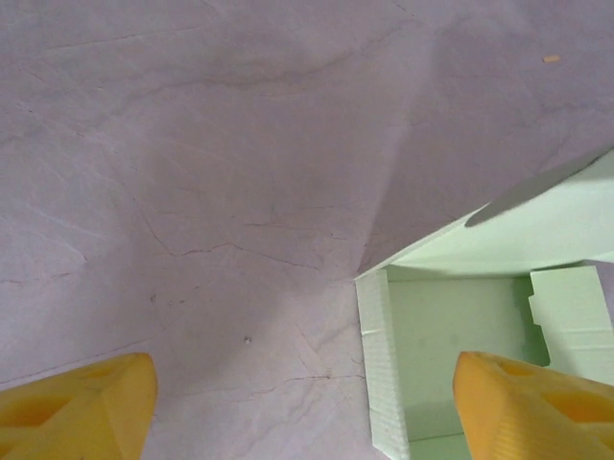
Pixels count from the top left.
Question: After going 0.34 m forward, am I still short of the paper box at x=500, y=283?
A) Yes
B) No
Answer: B)

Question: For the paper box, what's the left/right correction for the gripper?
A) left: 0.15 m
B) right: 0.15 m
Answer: B)

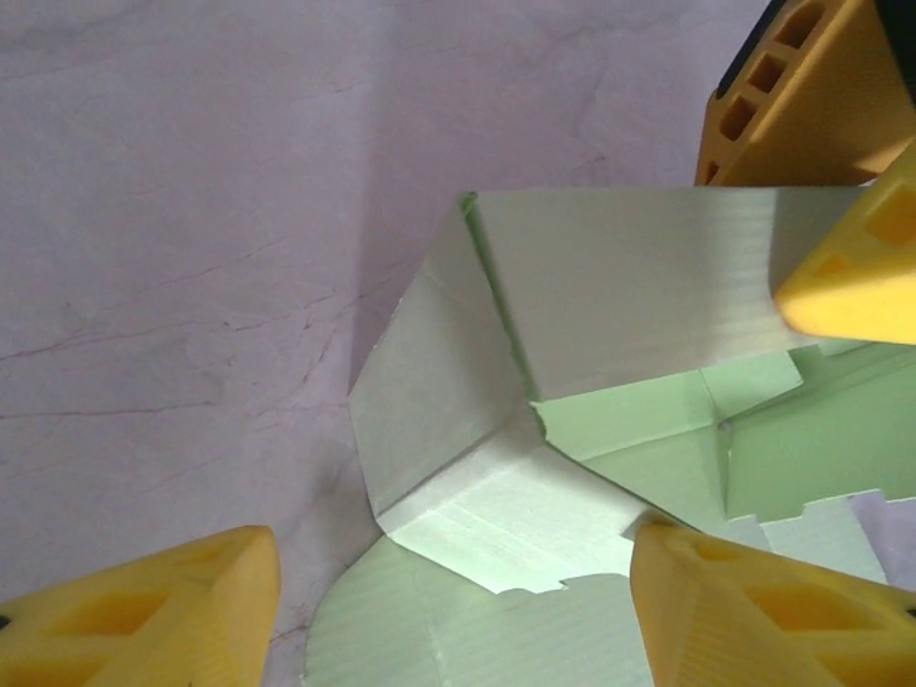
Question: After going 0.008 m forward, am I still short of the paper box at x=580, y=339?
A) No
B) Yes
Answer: B)

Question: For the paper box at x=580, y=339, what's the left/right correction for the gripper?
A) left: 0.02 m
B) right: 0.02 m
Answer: B)

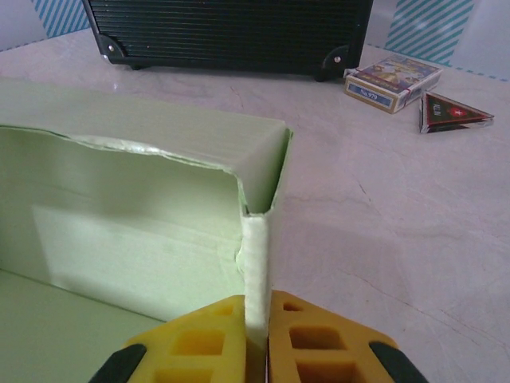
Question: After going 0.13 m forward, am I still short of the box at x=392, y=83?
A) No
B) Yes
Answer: B)

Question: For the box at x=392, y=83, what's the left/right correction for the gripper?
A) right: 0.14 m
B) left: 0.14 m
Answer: A)

